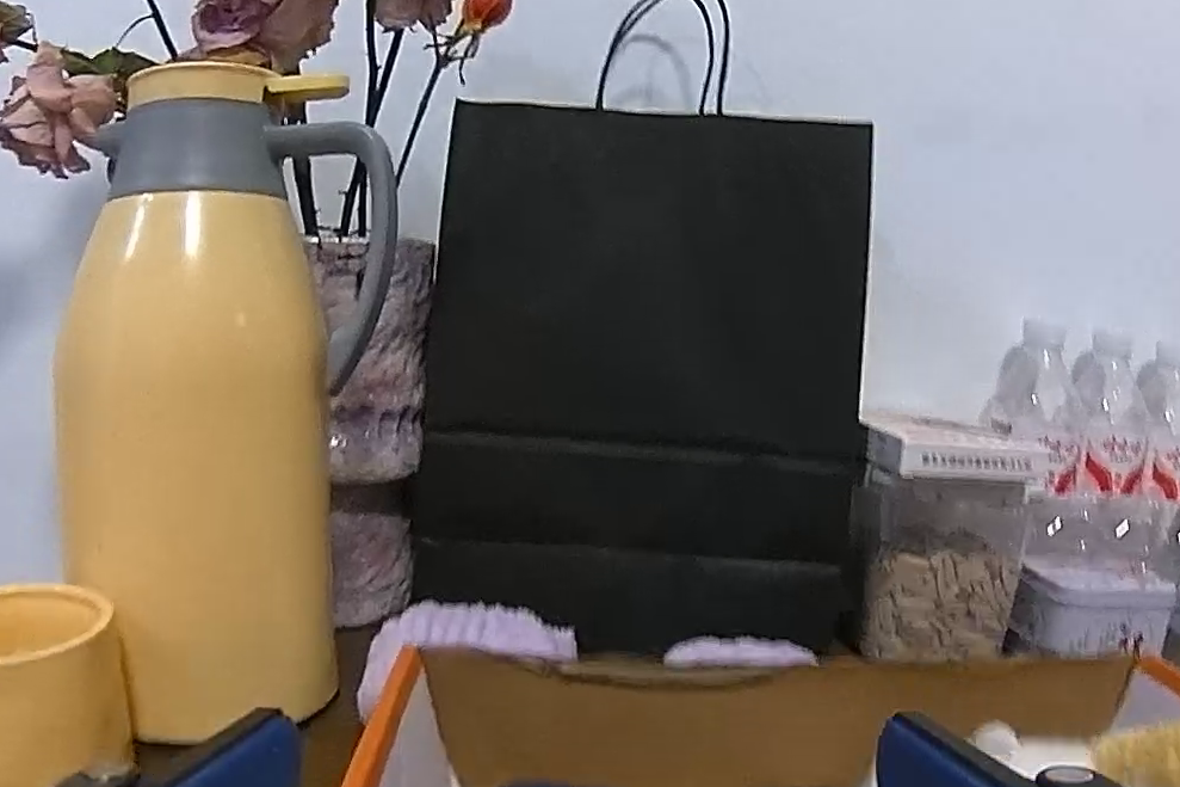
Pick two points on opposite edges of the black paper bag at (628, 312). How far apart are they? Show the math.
True span ≈ 24.5 cm
Opposite edges: (434, 296), (861, 333)
Span in pixels = √((861 − 434)² + (333 − 296)²) = 429 px
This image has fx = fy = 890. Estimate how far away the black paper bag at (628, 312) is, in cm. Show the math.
Distance from the camera = focal length × true span / span in pixels = 890 × 24.5 / 429 = 50.8 cm
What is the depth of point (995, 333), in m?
0.593
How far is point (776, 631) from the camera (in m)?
0.514
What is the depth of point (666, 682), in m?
0.337
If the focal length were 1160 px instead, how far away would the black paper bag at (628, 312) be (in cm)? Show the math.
Distance from the camera = focal length × true span / span in pixels = 1160 × 24.5 / 429 = 66.2 cm
